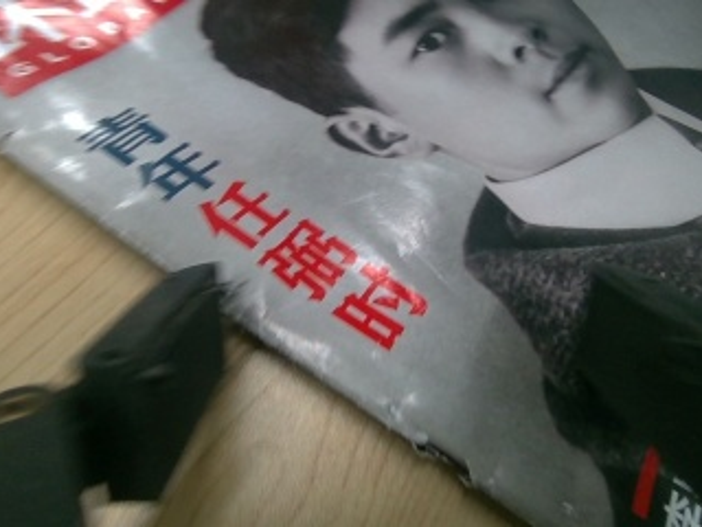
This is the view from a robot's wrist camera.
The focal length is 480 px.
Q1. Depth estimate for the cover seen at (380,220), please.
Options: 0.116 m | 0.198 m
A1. 0.116 m

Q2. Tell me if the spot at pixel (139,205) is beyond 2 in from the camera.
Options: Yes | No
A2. Yes

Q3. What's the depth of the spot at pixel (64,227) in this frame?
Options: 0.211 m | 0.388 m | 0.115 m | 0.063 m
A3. 0.115 m

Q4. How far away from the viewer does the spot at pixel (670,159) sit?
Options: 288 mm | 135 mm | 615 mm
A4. 135 mm

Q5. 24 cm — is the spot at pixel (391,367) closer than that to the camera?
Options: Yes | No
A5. Yes

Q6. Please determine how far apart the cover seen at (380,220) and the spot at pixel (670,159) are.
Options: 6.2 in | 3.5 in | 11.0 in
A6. 3.5 in

